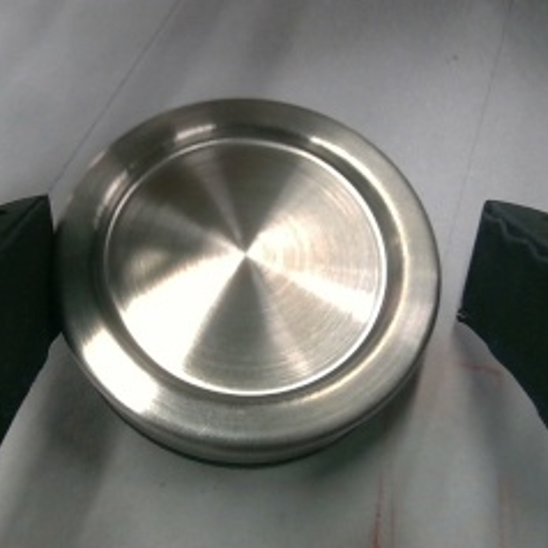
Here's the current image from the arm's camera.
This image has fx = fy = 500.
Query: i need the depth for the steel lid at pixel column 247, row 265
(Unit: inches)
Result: 3.6 inches
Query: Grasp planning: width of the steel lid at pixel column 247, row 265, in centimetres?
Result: 6.9 centimetres
